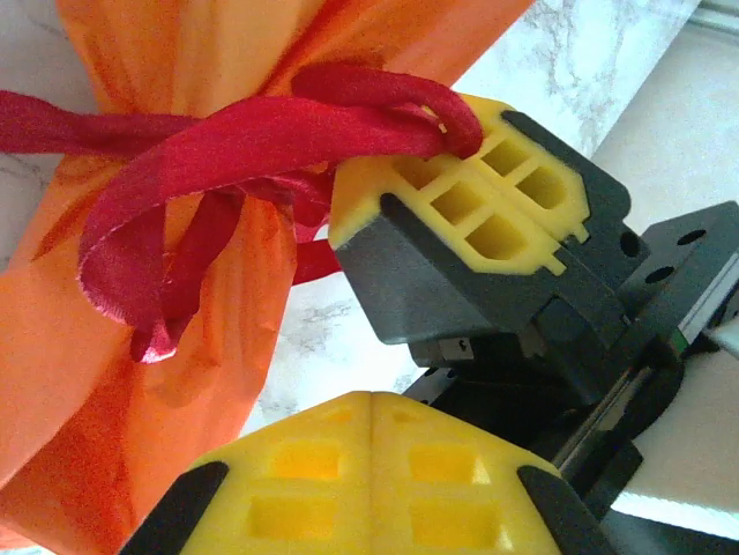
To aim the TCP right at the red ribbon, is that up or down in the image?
up
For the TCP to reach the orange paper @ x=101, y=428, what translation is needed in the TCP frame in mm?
85 millimeters left, then 38 millimeters down, then 28 millimeters forward
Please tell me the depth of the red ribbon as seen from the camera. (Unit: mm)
80 millimeters
